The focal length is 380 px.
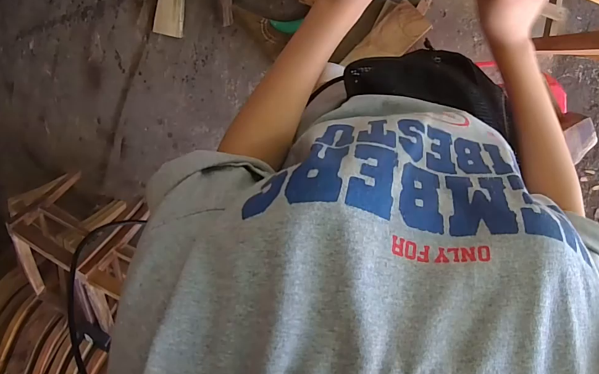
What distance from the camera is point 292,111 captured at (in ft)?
1.195

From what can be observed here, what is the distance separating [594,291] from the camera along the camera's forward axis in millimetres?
189

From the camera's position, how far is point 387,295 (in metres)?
0.185

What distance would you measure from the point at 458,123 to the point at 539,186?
0.392 ft

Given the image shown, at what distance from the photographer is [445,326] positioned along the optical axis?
0.575ft

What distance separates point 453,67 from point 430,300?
0.940 ft

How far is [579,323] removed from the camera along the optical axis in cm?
17.4

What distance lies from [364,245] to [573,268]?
138mm

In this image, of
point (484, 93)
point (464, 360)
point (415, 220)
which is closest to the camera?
point (464, 360)

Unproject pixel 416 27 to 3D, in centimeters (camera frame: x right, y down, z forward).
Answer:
(36.9, -52.1, 111.2)

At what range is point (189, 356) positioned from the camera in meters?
0.172

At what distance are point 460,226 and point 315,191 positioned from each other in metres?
0.094

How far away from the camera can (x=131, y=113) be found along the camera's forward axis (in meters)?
1.442

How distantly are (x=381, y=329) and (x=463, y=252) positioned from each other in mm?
71

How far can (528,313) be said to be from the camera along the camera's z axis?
0.172m

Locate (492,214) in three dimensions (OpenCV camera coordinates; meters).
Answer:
(0.121, 0.020, 0.218)

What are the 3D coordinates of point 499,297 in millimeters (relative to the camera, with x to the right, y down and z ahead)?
(107, 64, 182)

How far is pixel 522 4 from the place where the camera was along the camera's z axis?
0.288m

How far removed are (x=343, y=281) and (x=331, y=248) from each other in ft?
0.064

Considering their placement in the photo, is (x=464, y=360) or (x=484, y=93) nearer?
(x=464, y=360)

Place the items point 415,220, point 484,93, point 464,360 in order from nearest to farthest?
1. point 464,360
2. point 415,220
3. point 484,93

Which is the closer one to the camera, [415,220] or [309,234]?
[309,234]
